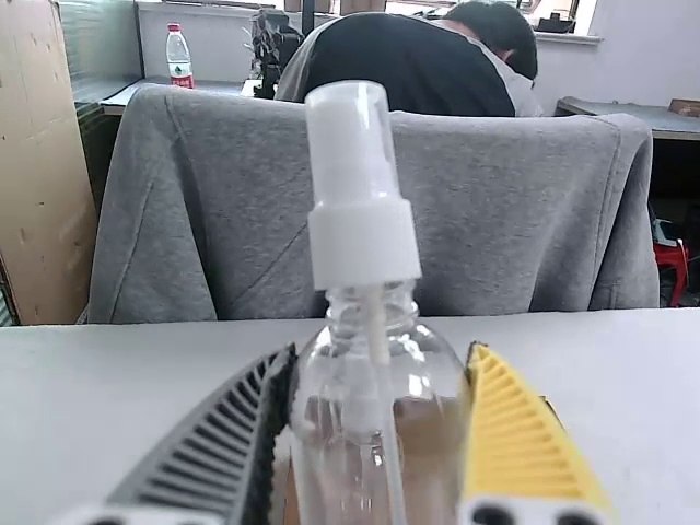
the spot at (144, 485) distance from viewpoint: 81 mm.
depth at the spot at (599, 433): 354 mm.
closer one (the spot at (669, 232), the spot at (625, 61)): The spot at (669, 232).
the spot at (625, 61) → the spot at (599, 433) length: 2024 mm.
